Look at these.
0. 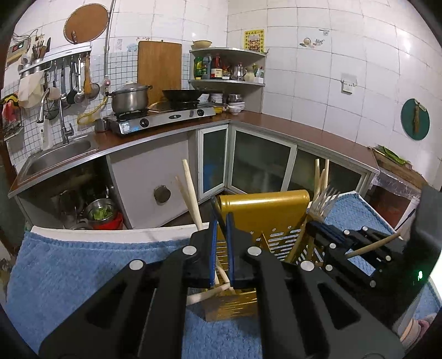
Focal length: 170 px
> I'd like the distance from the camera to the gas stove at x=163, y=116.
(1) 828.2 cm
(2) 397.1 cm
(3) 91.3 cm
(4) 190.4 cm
(3) 91.3 cm
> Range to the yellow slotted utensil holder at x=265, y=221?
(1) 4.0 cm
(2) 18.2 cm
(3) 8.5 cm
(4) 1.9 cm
(2) 18.2 cm
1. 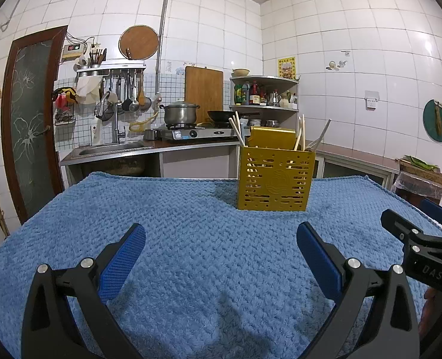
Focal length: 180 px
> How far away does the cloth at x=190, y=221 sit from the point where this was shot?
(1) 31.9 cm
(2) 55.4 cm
(1) 31.9 cm
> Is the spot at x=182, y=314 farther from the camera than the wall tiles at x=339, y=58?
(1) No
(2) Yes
(1) No
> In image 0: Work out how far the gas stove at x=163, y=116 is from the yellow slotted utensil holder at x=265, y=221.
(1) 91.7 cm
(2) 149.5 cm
(1) 91.7 cm
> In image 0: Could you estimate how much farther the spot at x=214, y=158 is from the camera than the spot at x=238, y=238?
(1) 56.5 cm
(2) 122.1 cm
(2) 122.1 cm
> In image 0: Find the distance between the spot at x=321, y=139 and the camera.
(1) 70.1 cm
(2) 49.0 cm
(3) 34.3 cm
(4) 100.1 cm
(4) 100.1 cm
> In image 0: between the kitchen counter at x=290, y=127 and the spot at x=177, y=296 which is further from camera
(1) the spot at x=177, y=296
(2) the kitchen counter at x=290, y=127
(2) the kitchen counter at x=290, y=127
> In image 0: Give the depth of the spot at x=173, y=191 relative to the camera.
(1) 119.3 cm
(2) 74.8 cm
(1) 119.3 cm
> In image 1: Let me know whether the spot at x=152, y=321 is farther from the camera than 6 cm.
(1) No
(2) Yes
(2) Yes
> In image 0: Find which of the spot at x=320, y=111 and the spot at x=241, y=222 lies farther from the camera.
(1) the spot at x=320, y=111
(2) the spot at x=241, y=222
(1) the spot at x=320, y=111
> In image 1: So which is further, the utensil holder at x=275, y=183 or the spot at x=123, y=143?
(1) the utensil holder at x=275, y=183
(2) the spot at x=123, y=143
(2) the spot at x=123, y=143
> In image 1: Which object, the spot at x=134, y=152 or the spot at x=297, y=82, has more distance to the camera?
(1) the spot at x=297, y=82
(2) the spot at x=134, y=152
(1) the spot at x=297, y=82
